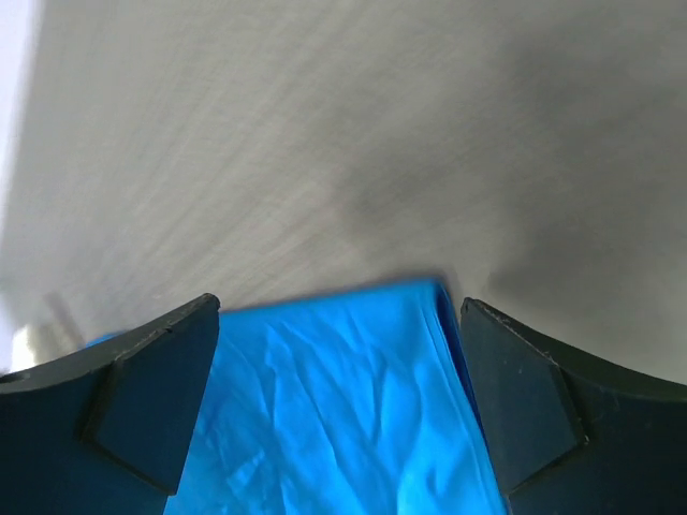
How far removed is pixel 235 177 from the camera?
0.24 metres

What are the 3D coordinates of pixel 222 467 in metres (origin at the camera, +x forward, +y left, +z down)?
(0.349, 0.103, 0.176)

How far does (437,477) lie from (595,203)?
0.14 m

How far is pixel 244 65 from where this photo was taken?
210mm

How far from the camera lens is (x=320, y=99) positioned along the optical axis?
0.18m

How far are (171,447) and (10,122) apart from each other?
51.4cm

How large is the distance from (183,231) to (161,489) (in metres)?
0.22

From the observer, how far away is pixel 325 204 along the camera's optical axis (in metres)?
0.20

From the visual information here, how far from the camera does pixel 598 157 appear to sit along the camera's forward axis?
0.12 m

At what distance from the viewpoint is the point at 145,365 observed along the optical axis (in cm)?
9.6

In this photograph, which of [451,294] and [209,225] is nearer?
[451,294]

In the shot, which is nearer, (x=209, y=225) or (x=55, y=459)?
(x=55, y=459)

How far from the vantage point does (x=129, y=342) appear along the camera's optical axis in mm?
98

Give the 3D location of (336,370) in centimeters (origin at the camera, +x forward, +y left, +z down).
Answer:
(22.2, 0.5, 6.0)

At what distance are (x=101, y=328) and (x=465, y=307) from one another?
1.542 ft

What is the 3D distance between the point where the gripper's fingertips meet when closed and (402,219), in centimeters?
4.8

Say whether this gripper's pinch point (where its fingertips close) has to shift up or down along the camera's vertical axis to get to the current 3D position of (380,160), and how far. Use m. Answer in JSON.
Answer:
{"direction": "up", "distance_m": 0.057}

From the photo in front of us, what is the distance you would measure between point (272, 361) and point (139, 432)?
0.17m

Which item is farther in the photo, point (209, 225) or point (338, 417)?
point (209, 225)

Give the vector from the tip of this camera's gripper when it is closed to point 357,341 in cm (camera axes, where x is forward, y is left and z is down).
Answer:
(5.7, -0.9, 2.4)

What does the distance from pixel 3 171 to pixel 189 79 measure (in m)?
0.46

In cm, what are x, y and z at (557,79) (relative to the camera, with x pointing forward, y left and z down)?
(12.3, -6.3, -5.2)

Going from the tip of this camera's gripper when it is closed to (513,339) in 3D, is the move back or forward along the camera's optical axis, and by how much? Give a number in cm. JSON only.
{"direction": "back", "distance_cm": 4.6}

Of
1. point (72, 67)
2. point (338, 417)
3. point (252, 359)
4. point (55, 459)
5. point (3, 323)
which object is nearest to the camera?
point (55, 459)

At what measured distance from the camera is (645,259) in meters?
0.12

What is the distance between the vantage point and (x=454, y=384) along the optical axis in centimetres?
17.4

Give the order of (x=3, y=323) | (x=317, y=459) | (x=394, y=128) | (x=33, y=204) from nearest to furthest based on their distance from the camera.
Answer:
1. (x=394, y=128)
2. (x=317, y=459)
3. (x=33, y=204)
4. (x=3, y=323)
